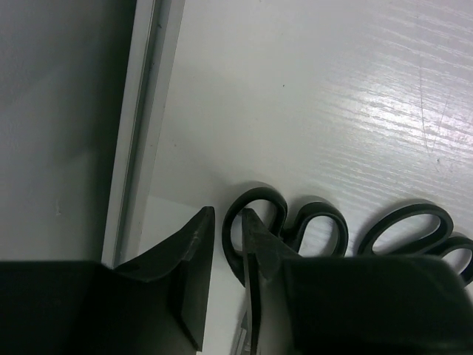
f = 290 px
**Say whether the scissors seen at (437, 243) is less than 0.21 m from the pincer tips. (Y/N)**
Y

